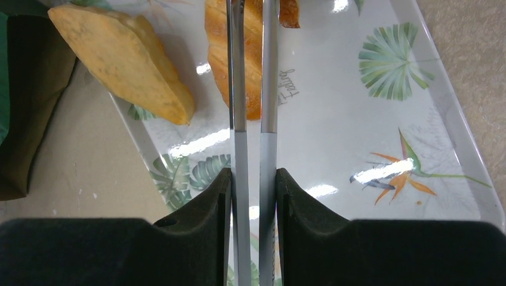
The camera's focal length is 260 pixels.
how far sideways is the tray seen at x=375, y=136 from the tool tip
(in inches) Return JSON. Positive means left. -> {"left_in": -4.6}
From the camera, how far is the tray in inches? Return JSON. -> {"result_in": 10.0}
